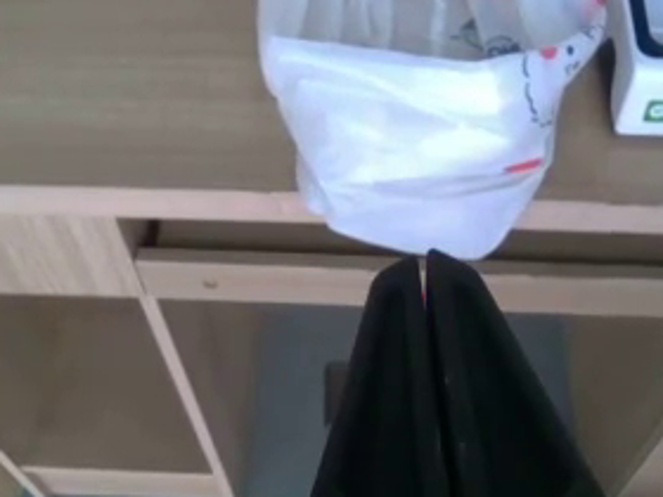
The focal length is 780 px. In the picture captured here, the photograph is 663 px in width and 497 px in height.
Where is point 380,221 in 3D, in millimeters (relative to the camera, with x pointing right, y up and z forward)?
(29, 15, 485)

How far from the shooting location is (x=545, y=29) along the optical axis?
0.556 m

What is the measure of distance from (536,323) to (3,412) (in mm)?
812

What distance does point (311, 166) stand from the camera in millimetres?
487

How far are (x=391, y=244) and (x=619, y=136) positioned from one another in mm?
191

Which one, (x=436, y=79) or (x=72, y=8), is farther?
(x=72, y=8)

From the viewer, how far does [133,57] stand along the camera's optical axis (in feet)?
2.040

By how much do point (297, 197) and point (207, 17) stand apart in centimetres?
20.8

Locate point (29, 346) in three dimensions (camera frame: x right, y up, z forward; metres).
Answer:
(-0.411, -0.135, 1.067)

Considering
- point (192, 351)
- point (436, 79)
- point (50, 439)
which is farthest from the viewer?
point (50, 439)

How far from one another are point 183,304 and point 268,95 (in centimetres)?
26.7

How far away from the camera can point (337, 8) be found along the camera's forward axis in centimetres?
63.2

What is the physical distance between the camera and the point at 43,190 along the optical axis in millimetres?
537

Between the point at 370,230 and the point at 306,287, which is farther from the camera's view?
the point at 306,287

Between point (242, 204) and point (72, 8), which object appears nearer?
point (242, 204)

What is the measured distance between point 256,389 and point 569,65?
0.859 m

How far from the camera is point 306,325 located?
133.2 centimetres

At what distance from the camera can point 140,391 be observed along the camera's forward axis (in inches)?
43.45

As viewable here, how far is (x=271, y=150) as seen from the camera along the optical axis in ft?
1.828

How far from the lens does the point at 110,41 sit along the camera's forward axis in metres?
0.635

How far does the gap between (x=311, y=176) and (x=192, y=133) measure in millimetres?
111

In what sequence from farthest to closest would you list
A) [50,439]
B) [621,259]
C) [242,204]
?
[50,439] > [621,259] > [242,204]

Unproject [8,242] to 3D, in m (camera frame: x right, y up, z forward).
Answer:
(-0.247, 0.003, 0.606)
